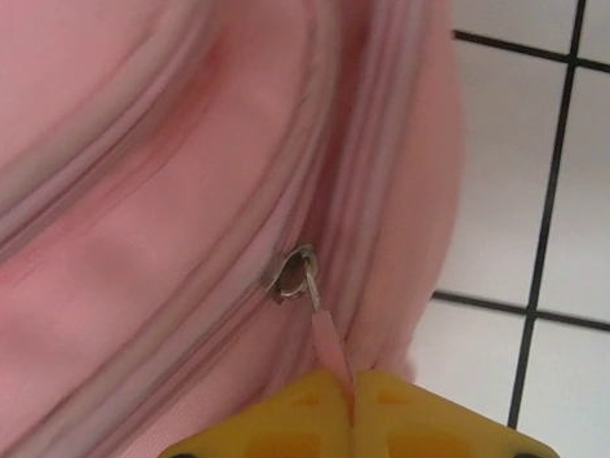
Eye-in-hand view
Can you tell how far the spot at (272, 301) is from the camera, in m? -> ~0.095 m
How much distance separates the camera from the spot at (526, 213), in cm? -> ~18.9 cm
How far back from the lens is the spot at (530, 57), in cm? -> ~19.1 cm
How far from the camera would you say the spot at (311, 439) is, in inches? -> ~2.8 in
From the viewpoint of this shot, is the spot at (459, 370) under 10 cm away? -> no
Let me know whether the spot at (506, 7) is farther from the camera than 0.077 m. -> yes
